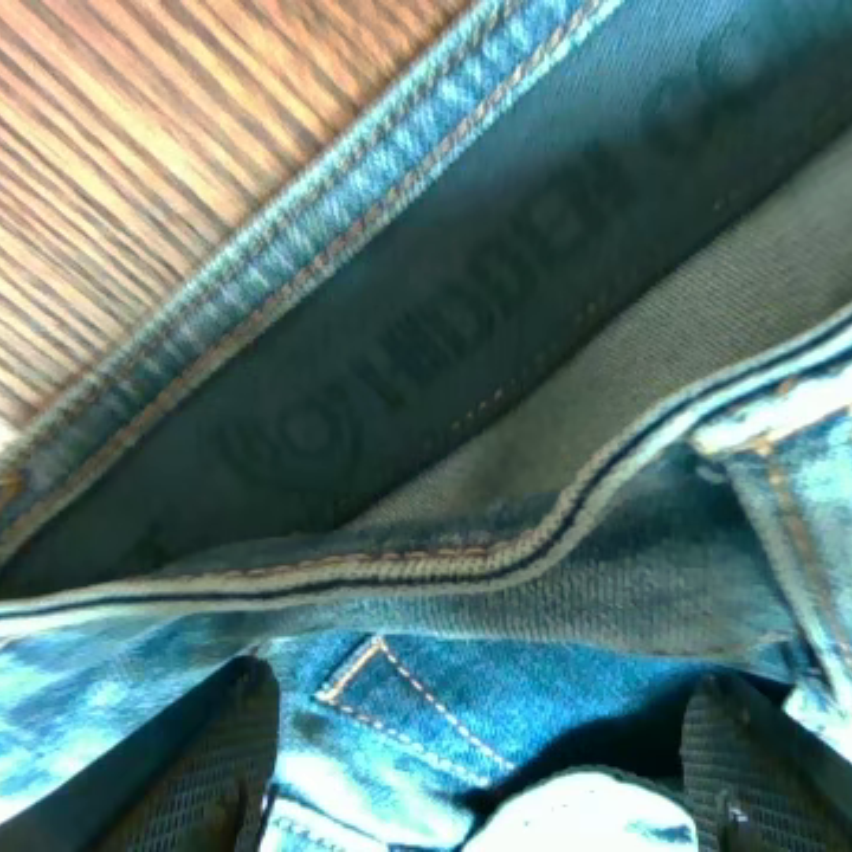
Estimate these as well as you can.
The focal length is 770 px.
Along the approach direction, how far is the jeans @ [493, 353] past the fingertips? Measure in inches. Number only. 1.1
